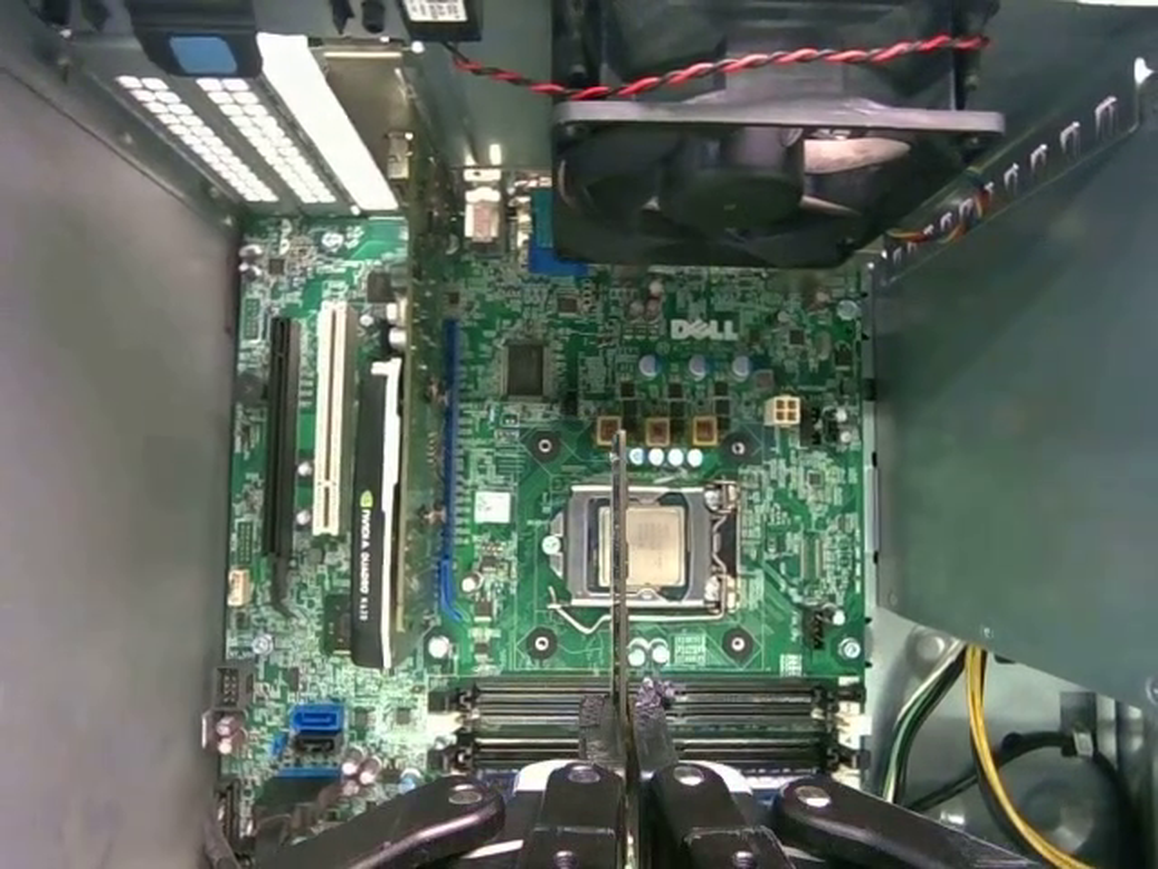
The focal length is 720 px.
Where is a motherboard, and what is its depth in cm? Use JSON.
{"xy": [440, 388], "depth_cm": 24.7}
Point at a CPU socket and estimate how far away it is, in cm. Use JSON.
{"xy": [681, 529], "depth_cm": 27.1}
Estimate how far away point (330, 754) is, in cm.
26.1
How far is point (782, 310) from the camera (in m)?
0.272
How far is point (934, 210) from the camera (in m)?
0.237
